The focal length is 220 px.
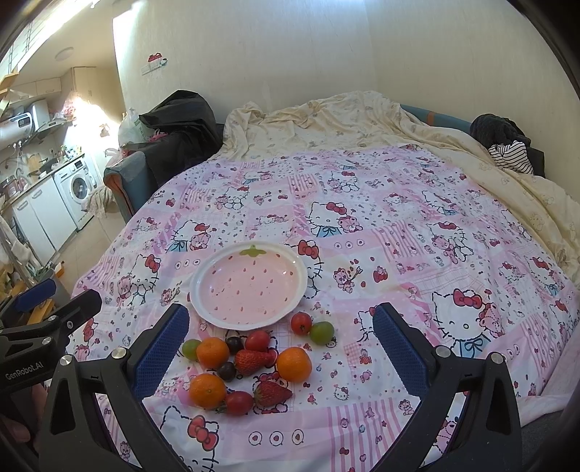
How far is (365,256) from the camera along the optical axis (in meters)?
0.38

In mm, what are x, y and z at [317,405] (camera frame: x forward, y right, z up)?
(195, 40, -180)

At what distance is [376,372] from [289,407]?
0.11 meters

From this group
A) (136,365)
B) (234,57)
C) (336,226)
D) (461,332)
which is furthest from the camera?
(234,57)

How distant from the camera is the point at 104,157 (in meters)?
2.20

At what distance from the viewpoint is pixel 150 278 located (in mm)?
389

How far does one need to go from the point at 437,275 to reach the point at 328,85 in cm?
161.4

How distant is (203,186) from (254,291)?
0.47 metres

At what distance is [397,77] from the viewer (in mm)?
1093

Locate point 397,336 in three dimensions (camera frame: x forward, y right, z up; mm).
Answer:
(82, 51, -42)

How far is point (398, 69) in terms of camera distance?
3.410ft

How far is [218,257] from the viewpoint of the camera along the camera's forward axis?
0.42 meters

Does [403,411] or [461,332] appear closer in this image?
[403,411]

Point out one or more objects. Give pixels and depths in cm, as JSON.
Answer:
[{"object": "strawberry-patterned plate", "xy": [203, 287], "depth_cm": 37.2}, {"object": "cartoon-cat quilt", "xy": [399, 225], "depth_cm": 41.8}]

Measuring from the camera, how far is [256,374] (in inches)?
9.62

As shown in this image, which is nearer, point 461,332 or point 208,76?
point 461,332

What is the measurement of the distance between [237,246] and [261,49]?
1.59 meters

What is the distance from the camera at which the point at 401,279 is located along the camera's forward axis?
32.1 centimetres
